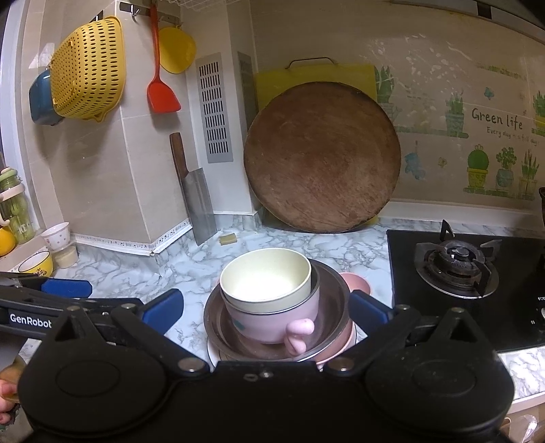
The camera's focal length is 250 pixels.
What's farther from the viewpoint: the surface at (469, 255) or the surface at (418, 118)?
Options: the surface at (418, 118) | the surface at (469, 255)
the surface at (418, 118)
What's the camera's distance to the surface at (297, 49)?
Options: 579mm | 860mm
579mm
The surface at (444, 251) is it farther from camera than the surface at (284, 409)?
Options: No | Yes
Yes
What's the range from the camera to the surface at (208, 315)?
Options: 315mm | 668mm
315mm
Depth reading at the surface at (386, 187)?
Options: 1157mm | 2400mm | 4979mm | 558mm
558mm
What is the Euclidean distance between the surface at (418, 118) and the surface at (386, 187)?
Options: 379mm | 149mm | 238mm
238mm
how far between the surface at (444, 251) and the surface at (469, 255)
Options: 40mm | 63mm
63mm
